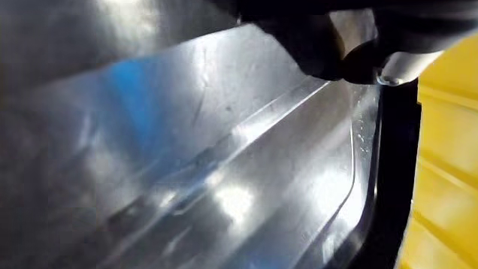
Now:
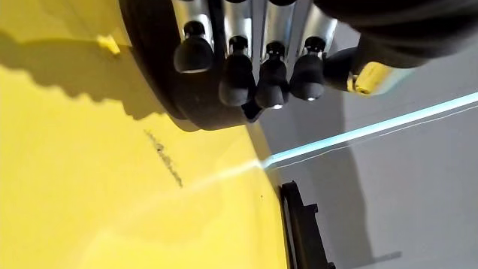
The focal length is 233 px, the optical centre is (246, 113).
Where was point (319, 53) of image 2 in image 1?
moved
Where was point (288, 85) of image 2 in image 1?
on the gripper
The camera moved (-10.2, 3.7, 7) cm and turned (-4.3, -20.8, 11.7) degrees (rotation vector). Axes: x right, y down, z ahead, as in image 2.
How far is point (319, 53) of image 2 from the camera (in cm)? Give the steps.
In image 1: it moved, so can't triangulate
Estimated depth ≈ 10.2 cm
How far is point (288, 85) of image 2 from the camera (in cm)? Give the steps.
In image 1: it moves with the camera, so can't triangulate
Estimated depth ≈ 10.5 cm
